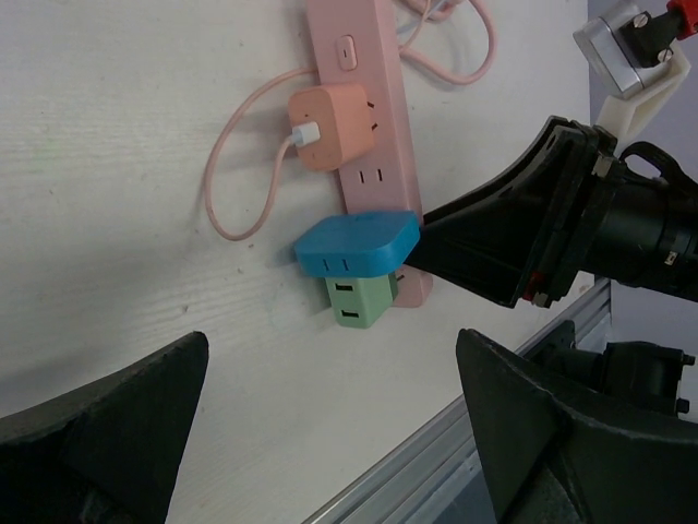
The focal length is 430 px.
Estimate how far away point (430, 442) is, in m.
0.375
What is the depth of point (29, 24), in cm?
16.7
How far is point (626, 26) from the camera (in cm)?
19.2
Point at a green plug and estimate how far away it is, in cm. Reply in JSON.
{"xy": [360, 300], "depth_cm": 24.6}
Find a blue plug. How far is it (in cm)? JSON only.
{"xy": [366, 245], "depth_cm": 22.1}
